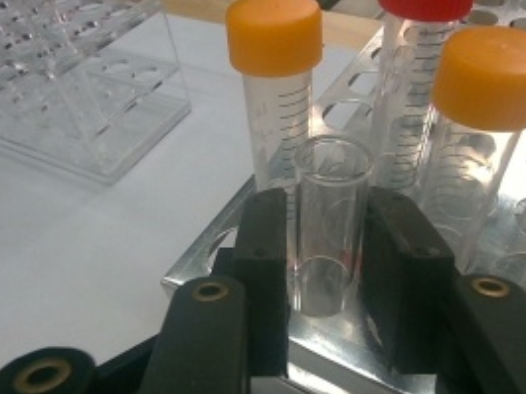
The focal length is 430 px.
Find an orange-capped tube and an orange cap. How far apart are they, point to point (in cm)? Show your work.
Orange-capped tube: at (499, 70), depth ≈ 7.2 cm
Orange cap: at (271, 20), depth ≈ 8.7 cm
Gap across the image ≈ 4.2 cm
Depth gap = 8.7 - 7.2 = 1.5 cm
Distance = √(gap across the image² + depth gap²) = √(4.2² + 1.5²) = 4.5 cm
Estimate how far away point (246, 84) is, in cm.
9.9
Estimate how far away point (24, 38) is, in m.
0.22
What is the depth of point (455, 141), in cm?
8.4
